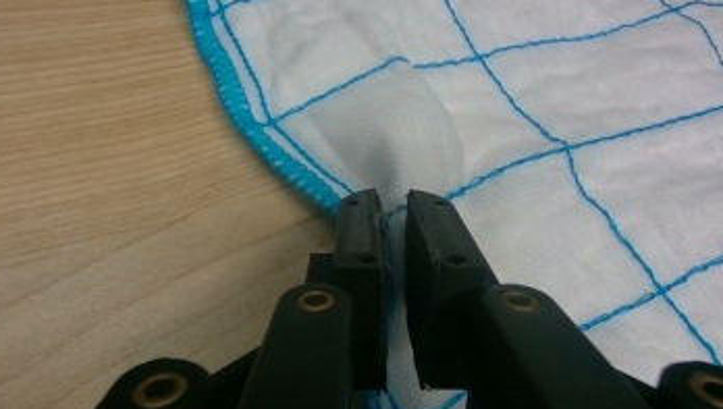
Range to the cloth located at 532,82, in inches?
6.2 inches.
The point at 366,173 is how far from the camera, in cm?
11.1 centimetres.
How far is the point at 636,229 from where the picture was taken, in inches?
5.2 inches.
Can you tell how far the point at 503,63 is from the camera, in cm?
16.0 centimetres.
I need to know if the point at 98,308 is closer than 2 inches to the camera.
No.
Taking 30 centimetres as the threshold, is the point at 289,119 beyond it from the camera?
No.
